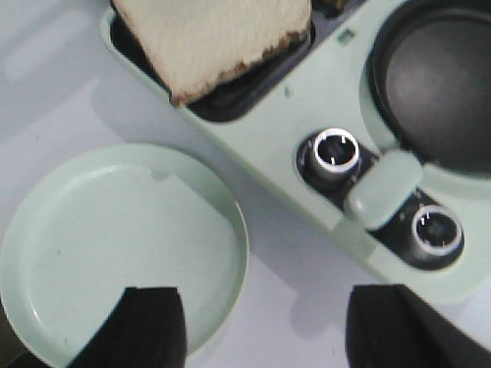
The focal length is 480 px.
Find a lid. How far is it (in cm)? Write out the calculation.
Position in the image: (127, 215)
Endpoints: (0, 269), (246, 236)
Span in pixels = sqrt((246 - 0)^2 + (269 - 236)^2) = 248 px
Physical span ≈ 18.5 cm
Distance = focal length * physical span / span in pixels = 480 * 18.5 / 248 = 35.8 cm
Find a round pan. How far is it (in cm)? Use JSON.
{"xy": [469, 68], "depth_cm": 38.0}
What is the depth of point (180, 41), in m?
0.37
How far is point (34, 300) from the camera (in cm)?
36.8
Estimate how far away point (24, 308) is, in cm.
36.3
